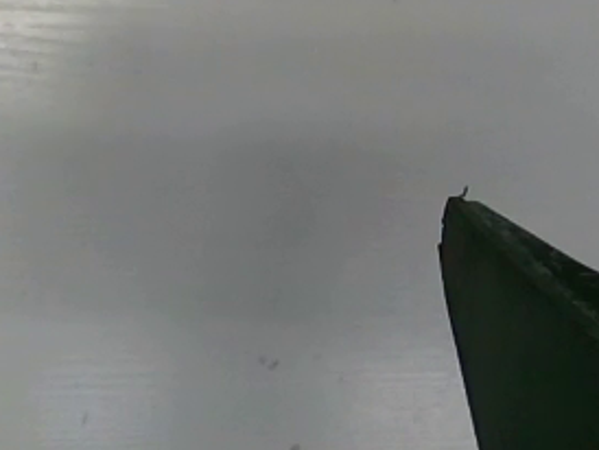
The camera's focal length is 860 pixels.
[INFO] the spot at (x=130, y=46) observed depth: 32.7 centimetres
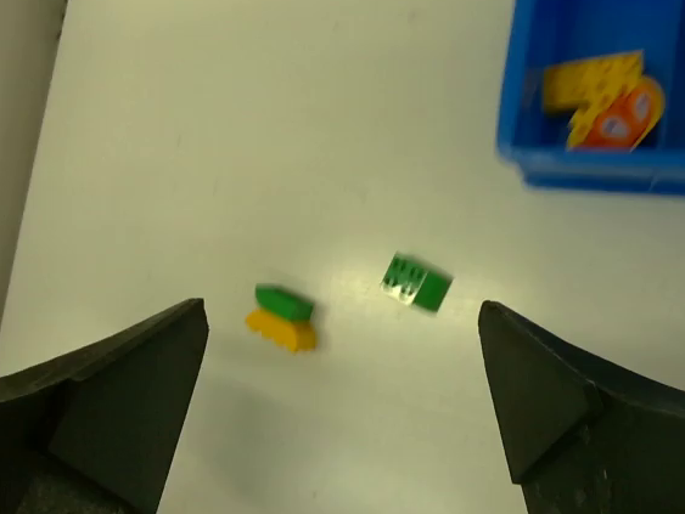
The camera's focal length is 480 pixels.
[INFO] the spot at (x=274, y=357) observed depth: 45.7 centimetres
